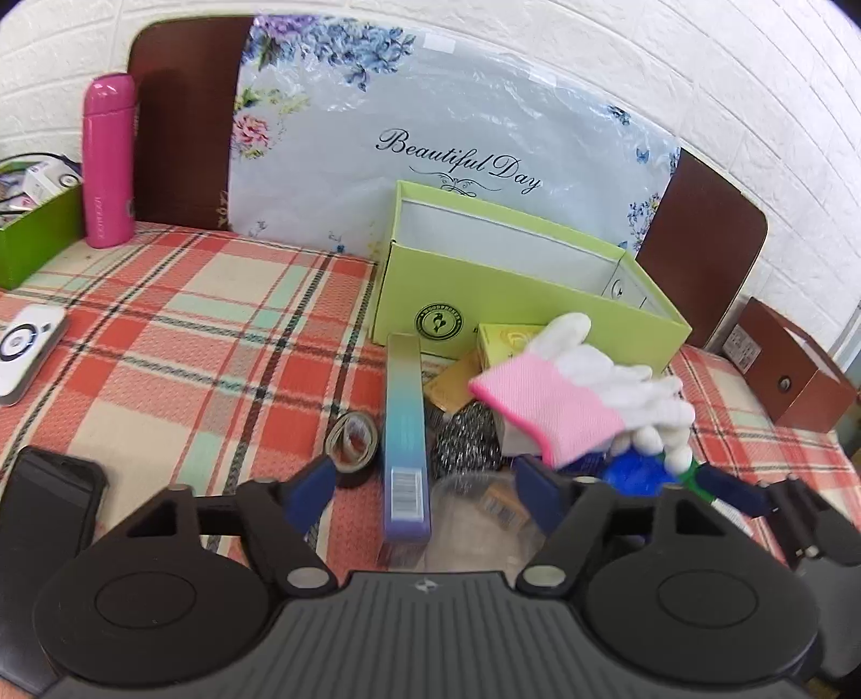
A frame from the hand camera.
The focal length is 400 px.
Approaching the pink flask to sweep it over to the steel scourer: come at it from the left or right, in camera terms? left
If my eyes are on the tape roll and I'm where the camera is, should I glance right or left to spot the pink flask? left
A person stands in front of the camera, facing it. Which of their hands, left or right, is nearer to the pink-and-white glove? left
